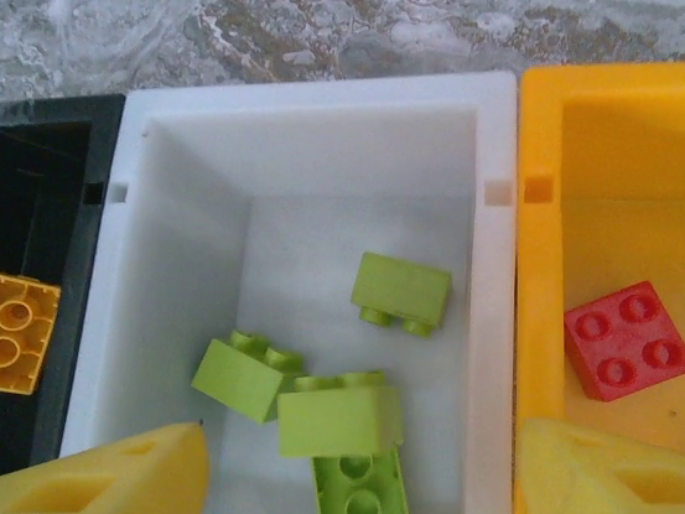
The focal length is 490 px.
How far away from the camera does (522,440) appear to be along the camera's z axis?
3.59 inches

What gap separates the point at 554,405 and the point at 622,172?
9.3 centimetres

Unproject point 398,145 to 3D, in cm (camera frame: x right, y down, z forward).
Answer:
(1.8, -3.6, 15.4)

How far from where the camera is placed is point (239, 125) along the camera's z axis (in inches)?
5.99

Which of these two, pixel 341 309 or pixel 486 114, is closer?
pixel 486 114

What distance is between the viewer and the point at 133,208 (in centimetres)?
14.9

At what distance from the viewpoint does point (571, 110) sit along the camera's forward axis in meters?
0.124

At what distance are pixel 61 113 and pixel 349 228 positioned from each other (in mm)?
113

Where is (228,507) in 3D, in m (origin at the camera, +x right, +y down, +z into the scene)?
(-0.047, 0.102, 0.197)

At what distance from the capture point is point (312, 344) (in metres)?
0.203

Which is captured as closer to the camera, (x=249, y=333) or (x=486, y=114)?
(x=486, y=114)

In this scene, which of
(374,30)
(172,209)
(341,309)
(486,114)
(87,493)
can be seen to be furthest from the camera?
(374,30)

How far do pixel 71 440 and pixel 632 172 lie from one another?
0.628ft

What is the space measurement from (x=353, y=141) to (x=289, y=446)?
0.099 m

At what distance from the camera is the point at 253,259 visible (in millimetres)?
218

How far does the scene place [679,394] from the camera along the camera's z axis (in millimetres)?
165

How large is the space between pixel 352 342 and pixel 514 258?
0.318ft

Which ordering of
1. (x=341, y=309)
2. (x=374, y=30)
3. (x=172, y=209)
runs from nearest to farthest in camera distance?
(x=172, y=209) < (x=341, y=309) < (x=374, y=30)

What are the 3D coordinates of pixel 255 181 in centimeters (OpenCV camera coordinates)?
(-3.5, -3.1, 20.0)

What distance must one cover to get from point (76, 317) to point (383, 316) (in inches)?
3.92

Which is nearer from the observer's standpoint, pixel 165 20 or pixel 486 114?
pixel 486 114

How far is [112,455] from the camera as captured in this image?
0.077 m

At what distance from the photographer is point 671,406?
0.165 m
